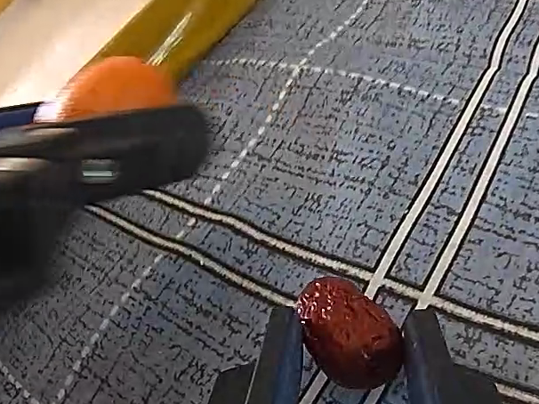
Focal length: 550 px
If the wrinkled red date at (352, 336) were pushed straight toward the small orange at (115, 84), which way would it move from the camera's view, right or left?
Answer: Left
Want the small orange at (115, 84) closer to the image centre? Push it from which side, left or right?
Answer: Left
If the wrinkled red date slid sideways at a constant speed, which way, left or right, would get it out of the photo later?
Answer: Left
